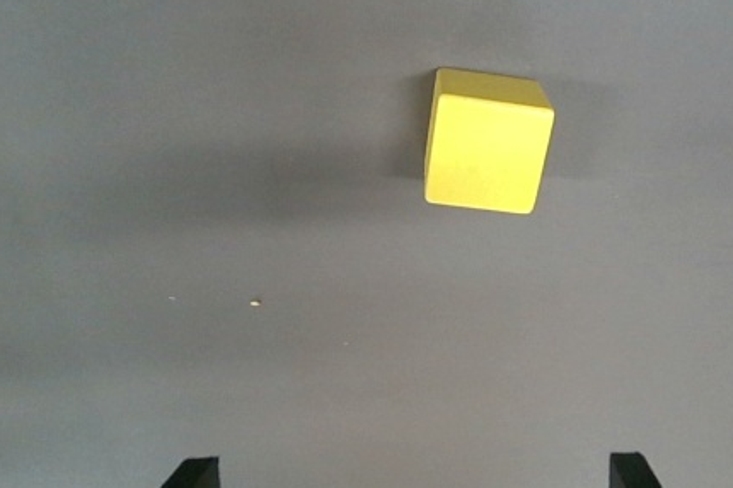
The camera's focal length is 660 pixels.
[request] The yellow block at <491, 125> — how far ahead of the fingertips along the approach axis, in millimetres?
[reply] Approx. 122 mm.
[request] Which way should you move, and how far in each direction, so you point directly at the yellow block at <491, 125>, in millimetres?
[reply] Correction is 25 mm to the right and 88 mm up.
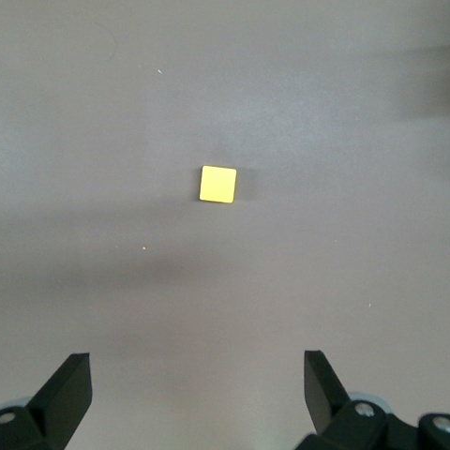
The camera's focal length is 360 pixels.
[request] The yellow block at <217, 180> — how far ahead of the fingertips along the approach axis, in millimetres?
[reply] Approx. 375 mm.
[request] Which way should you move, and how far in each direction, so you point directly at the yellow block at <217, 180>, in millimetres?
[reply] Correction is 9 mm to the right and 84 mm up.
